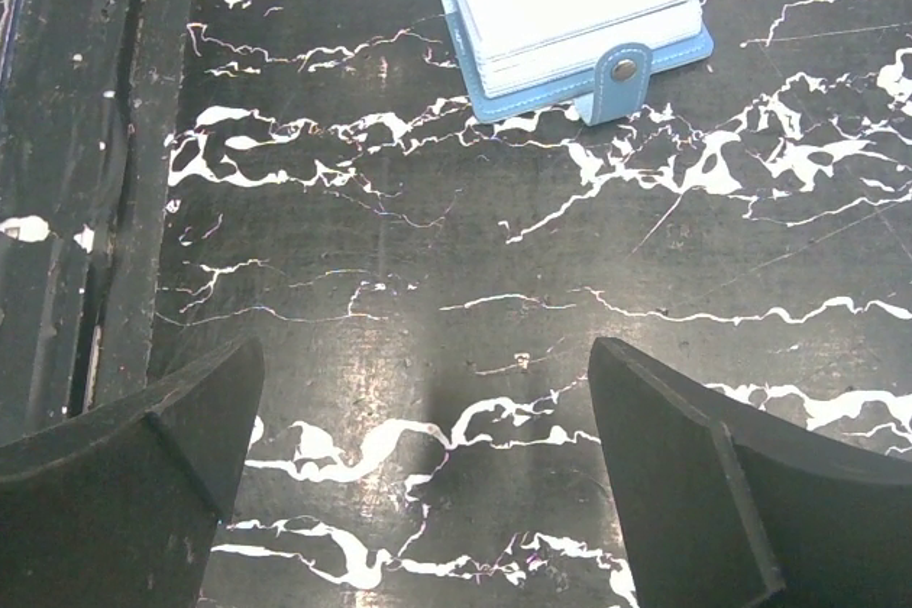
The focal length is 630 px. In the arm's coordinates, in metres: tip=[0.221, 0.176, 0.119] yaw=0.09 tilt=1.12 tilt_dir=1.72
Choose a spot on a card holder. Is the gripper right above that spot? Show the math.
Card holder: at (604, 90)
Going straight down, the gripper lands at: (458, 382)
Error right in the picture ≈ 0.061 m
Error up in the picture ≈ 0.106 m
Picture right, in the arm's axes = (cos(yaw), sin(yaw)) = (cos(0.09), sin(0.09)) = (0.996, 0.090)
Picture up, in the arm's axes = (-sin(yaw), cos(yaw)) = (-0.090, 0.996)
Move = error right · picture right + error up · picture up = 0.061 · (0.996, 0.090) + 0.106 · (-0.090, 0.996) = (0.051, 0.111) m
New position = tip + move = (0.221, 0.176) + (0.051, 0.111) = (0.272, 0.287) m
Length of the move = √(0.051² + 0.111²) = 0.122 m
Lined up (within 0.02 m)? 0.122 ≥ 0.02, so no
